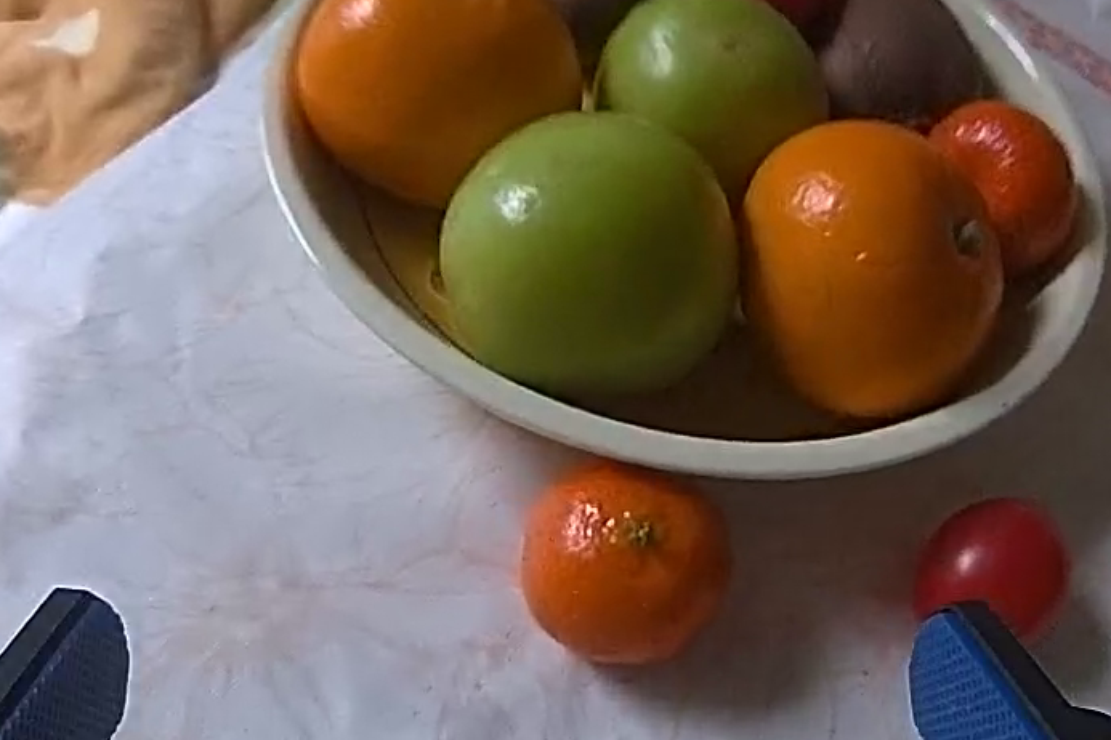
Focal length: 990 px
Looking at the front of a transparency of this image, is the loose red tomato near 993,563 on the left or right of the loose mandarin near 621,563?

right

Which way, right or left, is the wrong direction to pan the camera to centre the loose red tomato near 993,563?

left

